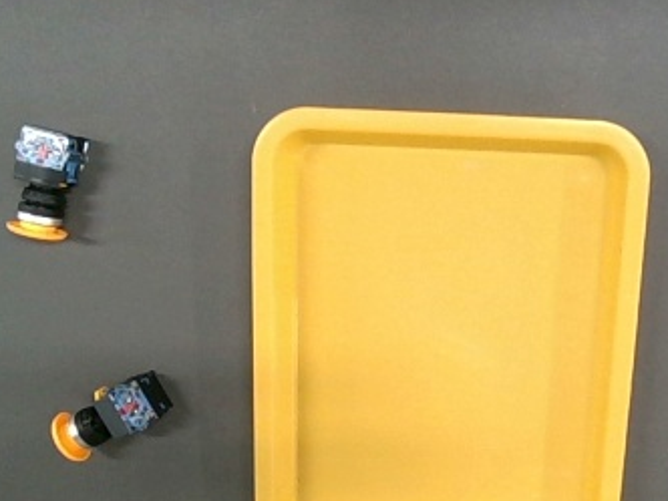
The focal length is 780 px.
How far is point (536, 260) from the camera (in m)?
0.555
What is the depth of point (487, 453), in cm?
58.6
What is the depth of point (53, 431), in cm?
56.8
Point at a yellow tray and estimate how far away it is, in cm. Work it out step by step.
Location: (447, 258)
Endpoints: (253, 335), (633, 354)
Apparent span = sqrt((633 - 253)**2 + (354 - 335)**2) = 380 px
Real span ~ 26.5 cm
Distance = focal length * real span / apparent span = 780 * 26.5 / 380 = 54.4 cm
